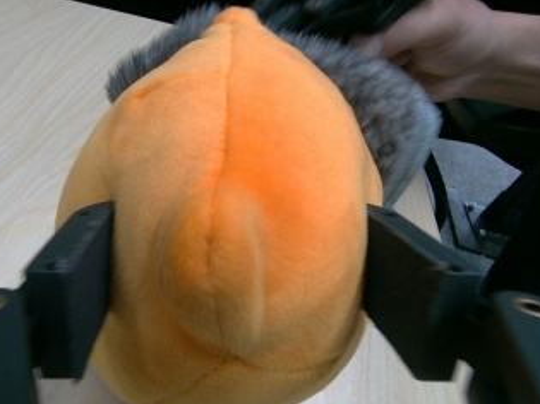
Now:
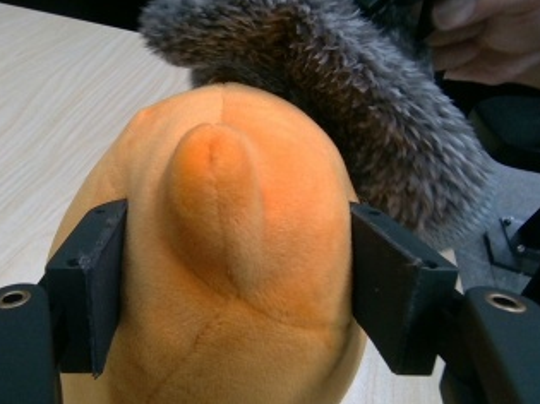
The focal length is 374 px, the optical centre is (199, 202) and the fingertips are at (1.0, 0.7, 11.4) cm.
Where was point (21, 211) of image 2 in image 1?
[4, 187]
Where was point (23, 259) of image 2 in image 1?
[8, 235]
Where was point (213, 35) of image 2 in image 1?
out of view
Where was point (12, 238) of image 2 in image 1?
out of view
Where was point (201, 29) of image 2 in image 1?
out of view
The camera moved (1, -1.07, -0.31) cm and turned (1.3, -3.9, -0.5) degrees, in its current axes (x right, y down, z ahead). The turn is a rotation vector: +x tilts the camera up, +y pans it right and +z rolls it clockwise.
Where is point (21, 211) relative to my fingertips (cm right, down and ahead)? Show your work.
Same point in image 1: (4, 187)
Lens distortion: small
With the camera's turn undone = (4, 187) rotated by (-1.3, 3.9, 0.5) degrees = (36, 194)
Disparity in y = 194 − 211 = -17 px
Pixels from centre = 194 − 202 = -8 px
Depth = (focal length × move down − pixels from centre × move ahead) / disparity = (374 × (-1.07) − (-8) × (-0.31)) / (-17) = (-400.18 − 2.48) / (-17) = -402.66 / (-17) = 23.7 cm
Right of the camera = (x − centre x) × depth / focal length = (21 − 199) × 23.7 / 374 = -11.3 cm
Down from the camera = (y − centre y) × depth / focal length = (211 − 202) × 23.7 / 374 = 0.6 cm
From the fingertips = (right, down, depth) − fingertips = (-11.3, 0.6, 23.7) − (1.0, 0.7, 11.4) = (-12.3, -0.1, 12.3) cm
Between the fingers? no
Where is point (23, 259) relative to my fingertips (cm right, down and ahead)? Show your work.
Same point in image 1: (8, 235)
Lens distortion: small
With the camera's turn undone = (8, 235) rotated by (-1.3, 3.9, 0.5) degrees = (38, 241)
Disparity in y = 241 − 259 = -18 px
Pixels from centre = 241 − 202 = 39 px
Depth = (focal length × move down − pixels from centre × move ahead) / disparity = (374 × (-1.07) − 39 × (-0.31)) / (-18) = (-400.18 − (-12.09)) / (-18) = -388.09 / (-18) = 21.6 cm
Right of the camera = (x − centre x) × depth / focal length = (23 − 199) × 21.6 / 374 = -10.2 cm
Down from the camera = (y − centre y) × depth / focal length = (259 − 202) × 21.6 / 374 = 3.3 cm
From the fingertips = (right, down, depth) − fingertips = (-10.2, 3.3, 21.6) − (1.0, 0.7, 11.4) = (-11.2, 2.6, 10.2) cm
Between the fingers? no
